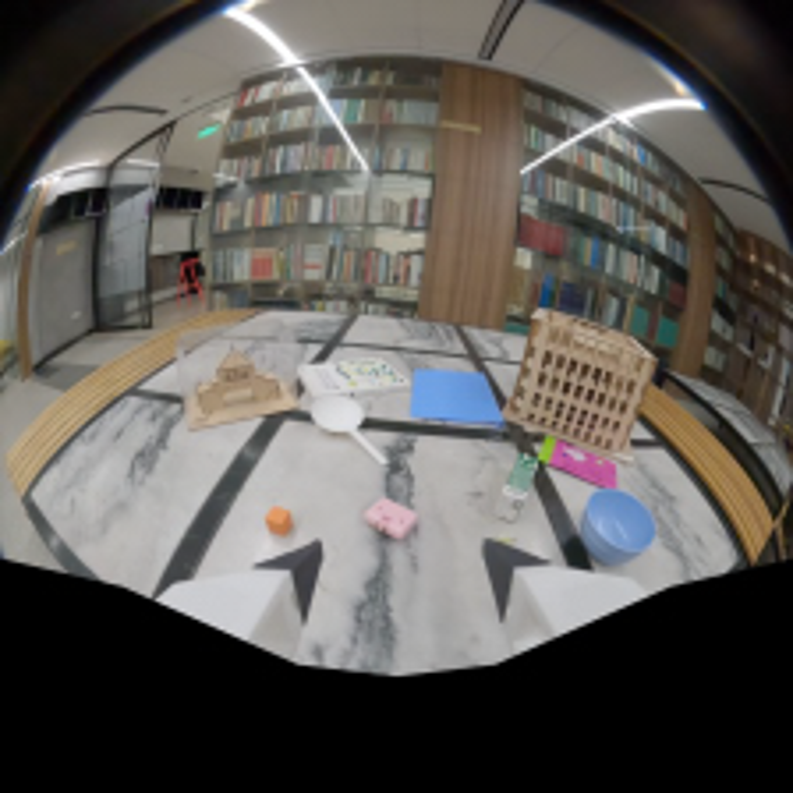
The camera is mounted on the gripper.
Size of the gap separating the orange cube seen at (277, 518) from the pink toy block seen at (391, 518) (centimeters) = 10.6
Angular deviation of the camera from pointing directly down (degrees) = 64
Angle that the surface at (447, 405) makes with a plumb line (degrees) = 89
